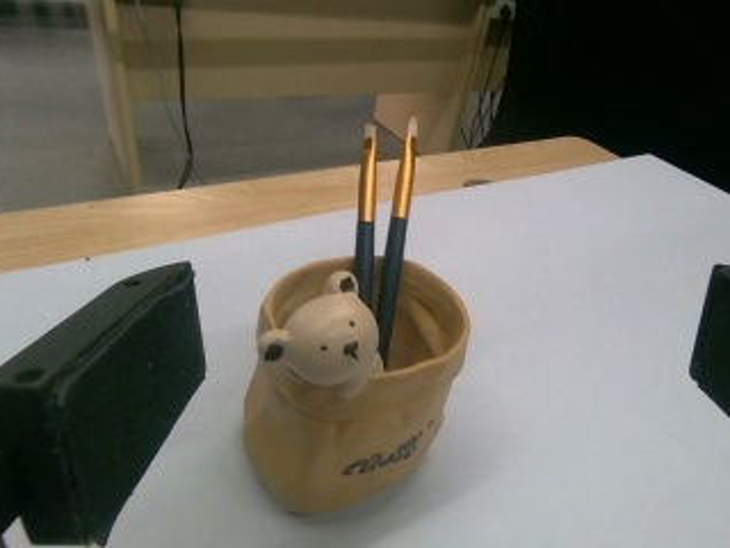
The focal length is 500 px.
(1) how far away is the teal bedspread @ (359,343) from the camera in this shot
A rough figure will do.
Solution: not in the image
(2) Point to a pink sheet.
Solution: not found
(3) between the white table sheet @ (617,250) and the spot at (99,309) which is further from camera
Solution: the white table sheet @ (617,250)
